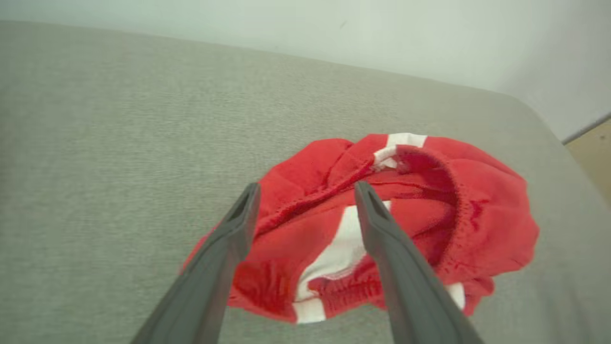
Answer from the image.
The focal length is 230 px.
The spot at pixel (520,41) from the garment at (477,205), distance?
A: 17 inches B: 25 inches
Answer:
B
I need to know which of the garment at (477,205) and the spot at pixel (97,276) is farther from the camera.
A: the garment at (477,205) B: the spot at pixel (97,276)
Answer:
A
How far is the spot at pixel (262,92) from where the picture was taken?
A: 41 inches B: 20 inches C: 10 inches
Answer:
C
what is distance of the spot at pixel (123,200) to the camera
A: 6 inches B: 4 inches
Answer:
A
